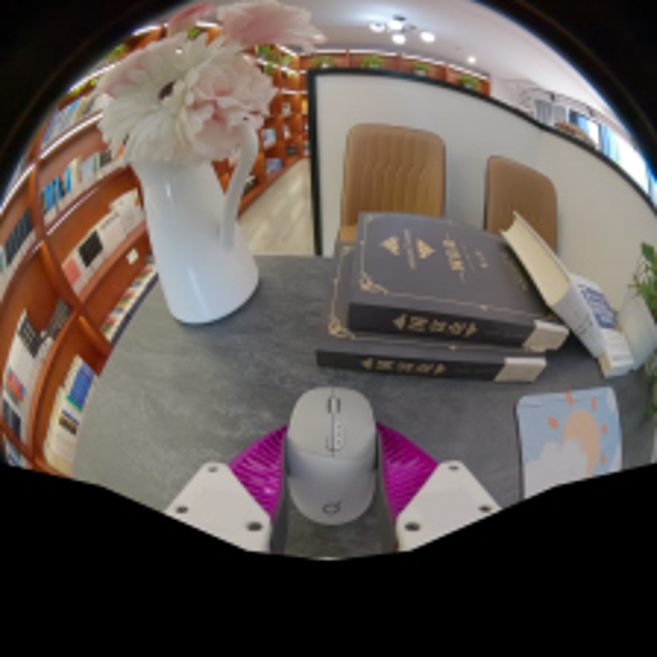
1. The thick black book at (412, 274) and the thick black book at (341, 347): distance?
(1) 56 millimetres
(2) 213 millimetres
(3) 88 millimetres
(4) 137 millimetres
(3) 88 millimetres
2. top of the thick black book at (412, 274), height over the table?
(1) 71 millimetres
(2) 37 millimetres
(1) 71 millimetres
